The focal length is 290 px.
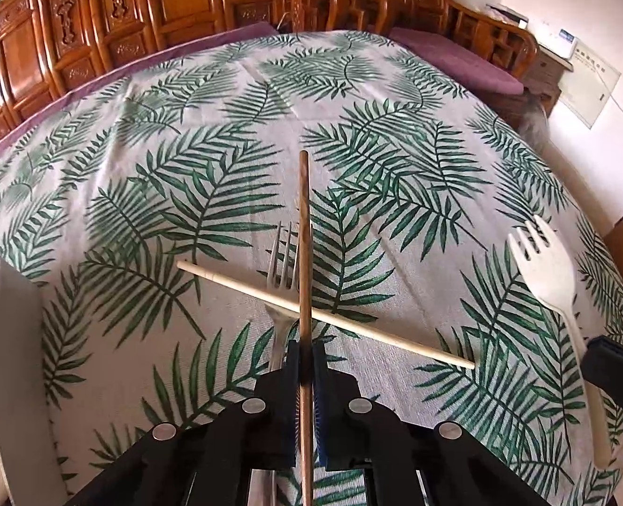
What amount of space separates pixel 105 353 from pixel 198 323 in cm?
6.9

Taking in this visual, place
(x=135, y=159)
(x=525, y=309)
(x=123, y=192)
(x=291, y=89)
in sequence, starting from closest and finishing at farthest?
(x=525, y=309) < (x=123, y=192) < (x=135, y=159) < (x=291, y=89)

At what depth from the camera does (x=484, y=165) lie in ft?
0.81

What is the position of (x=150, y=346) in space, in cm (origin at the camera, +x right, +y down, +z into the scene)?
(-9.5, 5.4, 14.5)

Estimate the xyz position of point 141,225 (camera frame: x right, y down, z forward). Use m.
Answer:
(-0.129, -0.024, 0.192)

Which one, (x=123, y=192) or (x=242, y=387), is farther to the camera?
(x=123, y=192)

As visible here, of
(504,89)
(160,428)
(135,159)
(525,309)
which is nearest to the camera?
(160,428)

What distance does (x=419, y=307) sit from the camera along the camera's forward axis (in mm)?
166

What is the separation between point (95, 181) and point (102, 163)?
2.9 cm

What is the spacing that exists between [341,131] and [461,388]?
0.23m

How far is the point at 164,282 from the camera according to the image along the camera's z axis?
16.8 cm

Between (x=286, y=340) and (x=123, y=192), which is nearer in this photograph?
(x=286, y=340)

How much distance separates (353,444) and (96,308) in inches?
7.21

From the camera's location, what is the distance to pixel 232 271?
17.4cm

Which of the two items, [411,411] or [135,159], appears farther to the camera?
[135,159]

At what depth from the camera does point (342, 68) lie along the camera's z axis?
0.35m

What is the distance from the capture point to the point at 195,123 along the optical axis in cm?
26.3

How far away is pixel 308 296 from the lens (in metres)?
0.13

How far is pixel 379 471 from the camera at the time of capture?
5.1 cm

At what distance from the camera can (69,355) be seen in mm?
135

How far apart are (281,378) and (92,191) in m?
0.26

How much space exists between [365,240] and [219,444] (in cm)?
15.5

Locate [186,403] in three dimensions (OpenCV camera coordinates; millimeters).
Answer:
(-68, 80, 130)
